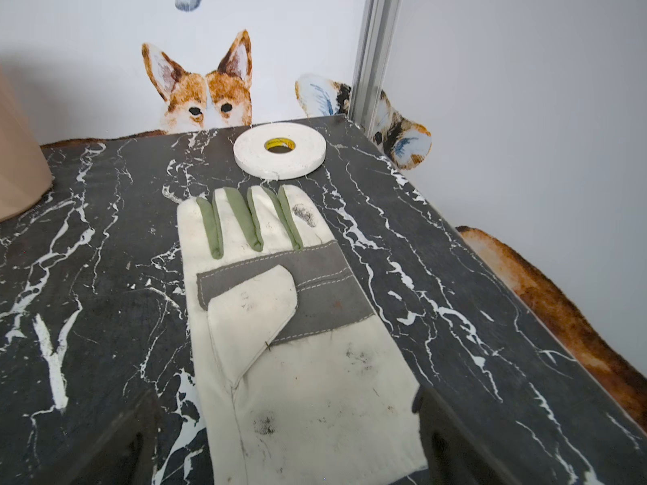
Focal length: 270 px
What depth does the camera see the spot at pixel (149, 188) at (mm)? 290mm
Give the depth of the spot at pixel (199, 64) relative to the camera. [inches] 14.4in
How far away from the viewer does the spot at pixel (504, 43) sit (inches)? 11.4in
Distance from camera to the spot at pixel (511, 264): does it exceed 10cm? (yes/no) yes
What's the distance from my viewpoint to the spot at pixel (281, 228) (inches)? 10.3in
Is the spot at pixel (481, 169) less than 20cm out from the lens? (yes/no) no
